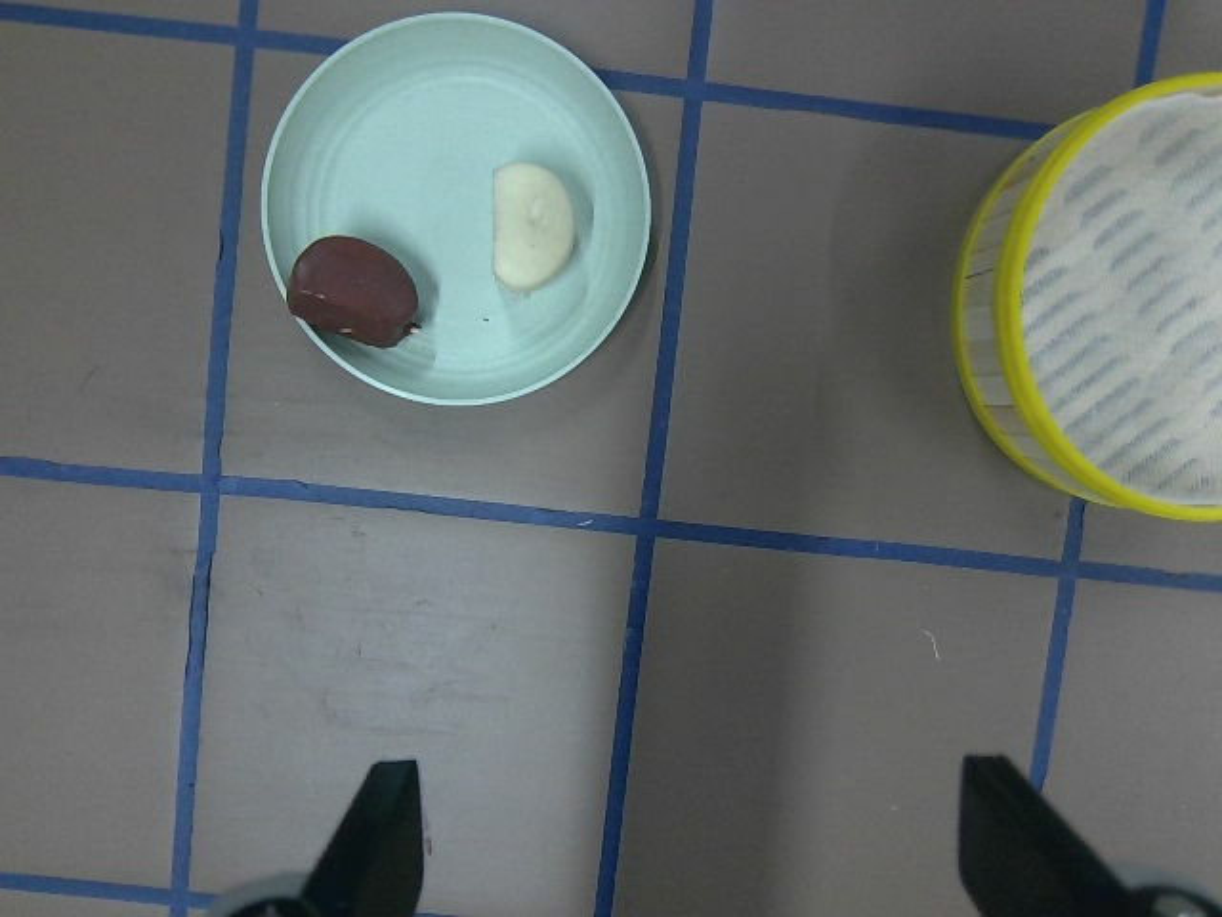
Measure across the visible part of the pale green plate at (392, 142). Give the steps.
True size: about 19.9 cm
Edges: (262, 209), (650, 209)
Size in the image = 650 - 262 = 388 px
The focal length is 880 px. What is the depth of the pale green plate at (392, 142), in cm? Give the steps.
Distance from the camera = focal length * true size / size in the image = 880 * 19.9 / 388 = 45.1 cm
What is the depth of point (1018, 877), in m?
0.125
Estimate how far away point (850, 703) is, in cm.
50.2
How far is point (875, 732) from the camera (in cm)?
50.4
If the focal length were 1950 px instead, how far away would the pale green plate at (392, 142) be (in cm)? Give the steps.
Distance from the camera = focal length * true size / size in the image = 1950 * 19.9 / 388 = 100.0 cm
